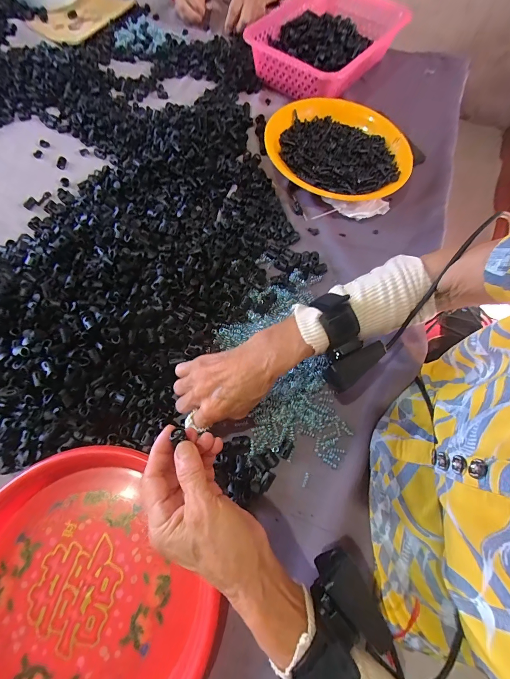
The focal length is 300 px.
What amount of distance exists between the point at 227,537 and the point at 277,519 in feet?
0.45

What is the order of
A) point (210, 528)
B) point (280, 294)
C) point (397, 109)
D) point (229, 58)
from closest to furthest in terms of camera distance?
point (210, 528) → point (280, 294) → point (229, 58) → point (397, 109)

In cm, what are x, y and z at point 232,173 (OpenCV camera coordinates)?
(-3.9, -27.8, 49.5)

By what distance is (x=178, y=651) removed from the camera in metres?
0.28

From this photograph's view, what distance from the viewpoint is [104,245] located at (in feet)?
1.31

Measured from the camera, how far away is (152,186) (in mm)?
472

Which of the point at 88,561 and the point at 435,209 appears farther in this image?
the point at 435,209

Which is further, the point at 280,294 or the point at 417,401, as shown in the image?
the point at 280,294

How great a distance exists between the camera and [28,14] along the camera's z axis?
0.64 m

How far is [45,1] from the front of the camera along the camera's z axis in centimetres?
65.4

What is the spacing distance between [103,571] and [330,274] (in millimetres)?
449

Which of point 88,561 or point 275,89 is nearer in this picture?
point 88,561

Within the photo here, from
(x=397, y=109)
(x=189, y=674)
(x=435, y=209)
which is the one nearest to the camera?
(x=189, y=674)

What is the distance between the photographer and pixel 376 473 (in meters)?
0.32

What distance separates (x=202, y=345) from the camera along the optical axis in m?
0.38

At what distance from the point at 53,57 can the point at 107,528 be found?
2.685 ft

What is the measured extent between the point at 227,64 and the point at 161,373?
25.13 inches

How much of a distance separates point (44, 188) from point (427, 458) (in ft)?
2.21

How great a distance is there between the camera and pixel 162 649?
27.6cm

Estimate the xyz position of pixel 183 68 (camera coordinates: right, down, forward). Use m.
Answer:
(-0.148, -0.559, 0.612)

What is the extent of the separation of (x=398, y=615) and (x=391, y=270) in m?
0.34

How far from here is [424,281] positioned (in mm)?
303

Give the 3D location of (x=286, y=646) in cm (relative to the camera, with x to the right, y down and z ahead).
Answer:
(2.1, 20.9, 20.1)
